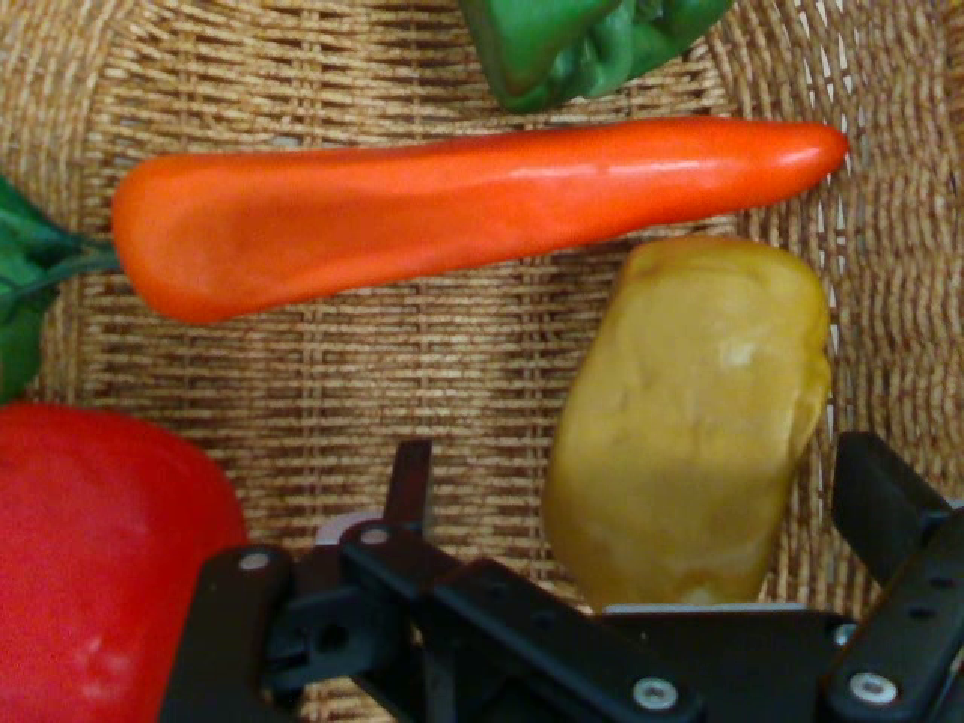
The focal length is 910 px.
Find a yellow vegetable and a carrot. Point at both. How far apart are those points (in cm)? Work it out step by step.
Yellow vegetable: pixel (693, 416), depth ≈ 19.2 cm
Carrot: pixel (452, 202), depth ≈ 21.6 cm
Offset across the image ≈ 7.1 cm
Depth offset = 21.6 - 19.2 = 2.4 cm
Straight-line distance = √(offset across the image² + depth offset²) = √(7.1² + 2.4²) = 7.5 cm
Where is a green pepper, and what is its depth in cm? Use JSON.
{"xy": [580, 47], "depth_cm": 21.0}
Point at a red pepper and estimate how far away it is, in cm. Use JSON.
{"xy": [89, 556], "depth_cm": 17.9}
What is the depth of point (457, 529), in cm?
24.0
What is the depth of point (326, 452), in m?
0.242
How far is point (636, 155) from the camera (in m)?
0.217
